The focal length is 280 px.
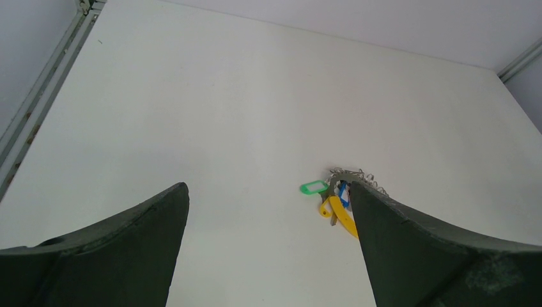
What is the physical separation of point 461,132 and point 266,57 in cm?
48.5

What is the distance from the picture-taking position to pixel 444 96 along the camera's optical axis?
70.5cm

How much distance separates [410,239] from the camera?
85 millimetres

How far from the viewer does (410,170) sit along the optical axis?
532 mm

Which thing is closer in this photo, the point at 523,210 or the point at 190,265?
the point at 190,265

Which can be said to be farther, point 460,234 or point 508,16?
point 508,16

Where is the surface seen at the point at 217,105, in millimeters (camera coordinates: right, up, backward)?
(-101, 91, -499)

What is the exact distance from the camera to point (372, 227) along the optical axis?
0.117 metres

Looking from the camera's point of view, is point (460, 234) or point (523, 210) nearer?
point (460, 234)

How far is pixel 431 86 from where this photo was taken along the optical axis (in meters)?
0.718

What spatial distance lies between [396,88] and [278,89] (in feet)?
1.022

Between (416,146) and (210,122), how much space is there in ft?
1.382

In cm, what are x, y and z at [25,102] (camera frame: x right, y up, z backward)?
(-39.6, 8.6, -43.5)

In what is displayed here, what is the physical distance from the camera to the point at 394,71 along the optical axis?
0.708 meters

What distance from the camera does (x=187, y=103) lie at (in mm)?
483

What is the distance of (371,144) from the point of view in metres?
0.543

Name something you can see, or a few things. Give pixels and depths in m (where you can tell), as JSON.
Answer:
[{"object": "green key", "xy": [313, 188], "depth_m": 0.450}, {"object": "yellow key", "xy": [339, 215], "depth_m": 0.427}, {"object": "blue key", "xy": [344, 192]}]

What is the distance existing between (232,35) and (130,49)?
0.218m
